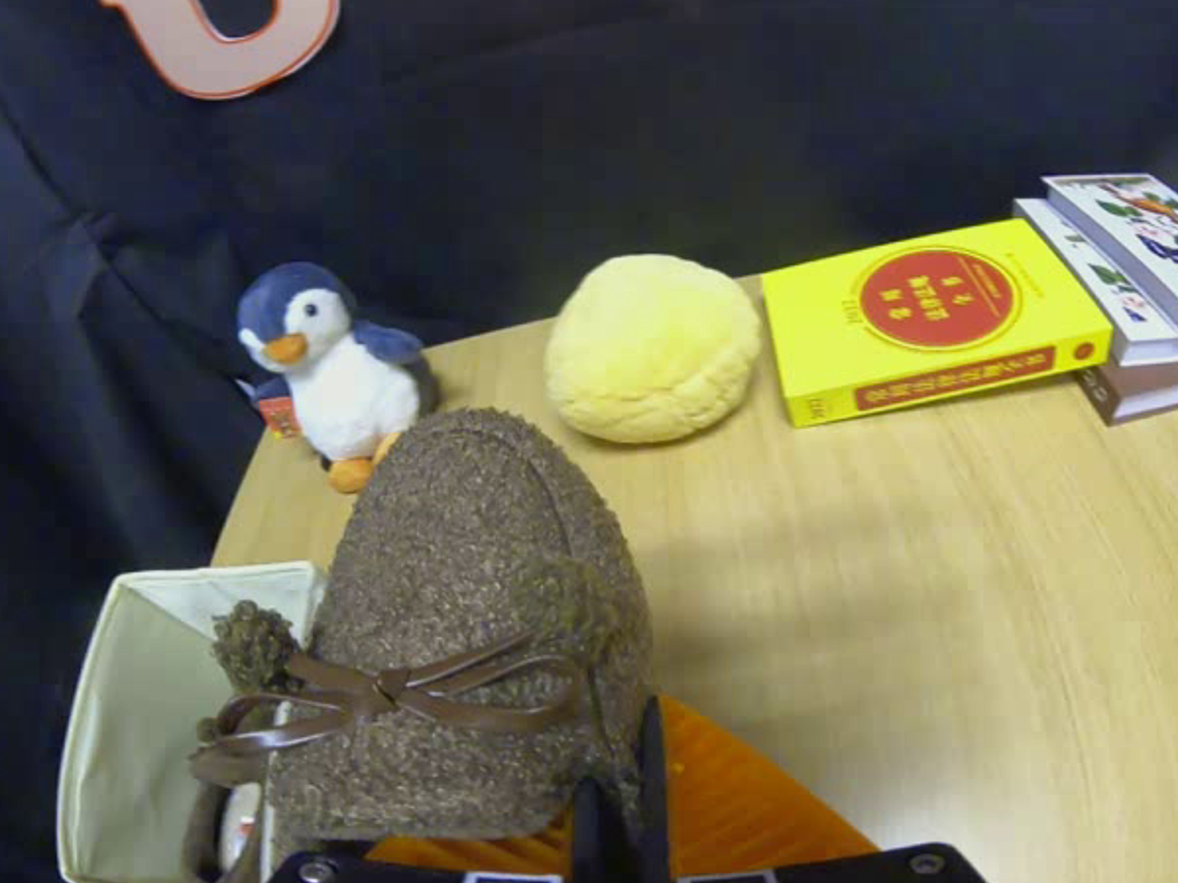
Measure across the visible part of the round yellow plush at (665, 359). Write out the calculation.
Physical size: about 15.9 cm
Edges: (557, 318), (748, 391)
Size in pixels = sqrt((748 - 557)^2 + (391 - 318)^2) = 204 px
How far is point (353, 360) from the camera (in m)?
0.52
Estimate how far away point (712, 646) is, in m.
0.39
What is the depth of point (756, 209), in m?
0.63
